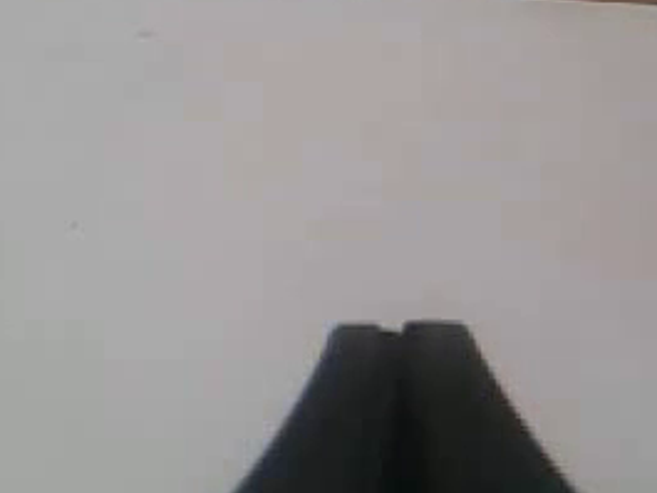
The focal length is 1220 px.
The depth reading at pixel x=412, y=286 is 46 cm.
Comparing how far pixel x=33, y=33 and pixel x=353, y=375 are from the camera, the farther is pixel x=33, y=33.
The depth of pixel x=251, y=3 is 68 cm.
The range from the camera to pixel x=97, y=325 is 44 cm.
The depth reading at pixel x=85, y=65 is 61 cm.
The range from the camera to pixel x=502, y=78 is 61 cm.
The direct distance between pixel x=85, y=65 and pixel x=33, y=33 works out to 5 cm.
